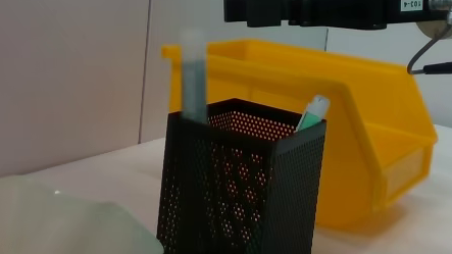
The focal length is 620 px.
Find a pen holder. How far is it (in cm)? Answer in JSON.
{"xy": [241, 190], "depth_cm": 34.2}
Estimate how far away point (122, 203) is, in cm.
50.6
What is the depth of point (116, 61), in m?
0.618
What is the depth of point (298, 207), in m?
0.372
